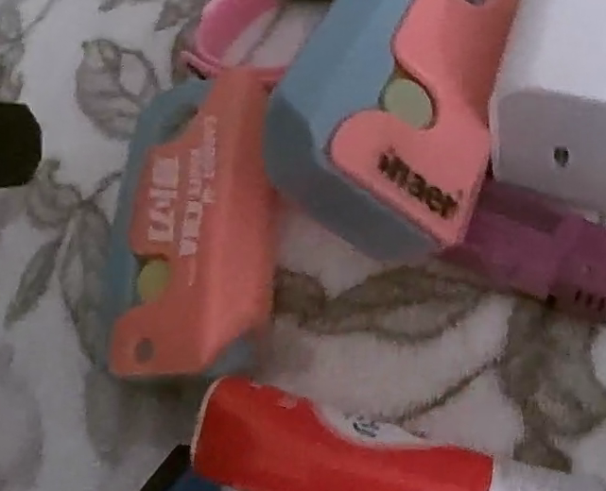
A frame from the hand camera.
Between the point at (57, 351) and the point at (567, 477), the one closer to the camera is the point at (567, 477).
Measured in 3D, the distance from the point at (460, 269) to the point at (65, 332) is 103 mm.
The point at (243, 219) has a depth from the camera of 111 mm.
Seen from the camera, of the point at (460, 269) and the point at (65, 332) the further one is the point at (65, 332).
The point at (67, 370) has a depth from the camera of 142 mm.
From where the picture was taken, the point at (404, 361) is about 117 mm away.
